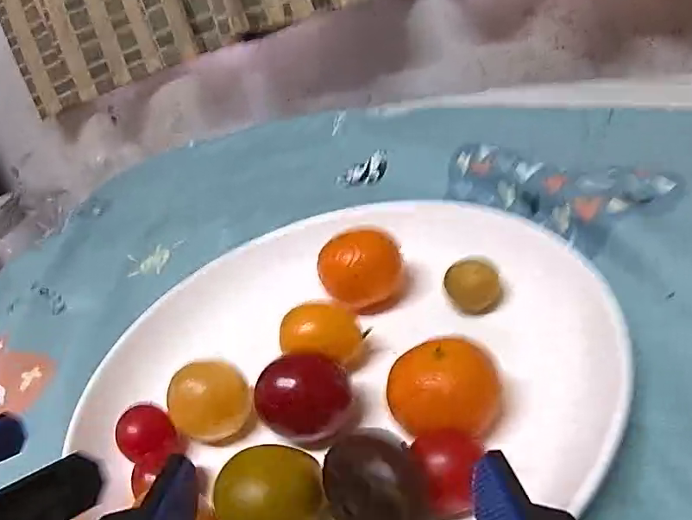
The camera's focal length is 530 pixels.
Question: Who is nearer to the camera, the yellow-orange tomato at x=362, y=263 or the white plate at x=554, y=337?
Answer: white plate

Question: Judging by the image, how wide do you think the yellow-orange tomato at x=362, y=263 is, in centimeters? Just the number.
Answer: 4.4

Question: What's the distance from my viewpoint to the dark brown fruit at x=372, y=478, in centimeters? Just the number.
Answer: 16.0

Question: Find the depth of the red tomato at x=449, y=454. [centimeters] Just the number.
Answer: 16.9

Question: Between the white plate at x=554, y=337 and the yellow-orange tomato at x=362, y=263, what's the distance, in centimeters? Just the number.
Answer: 10.3

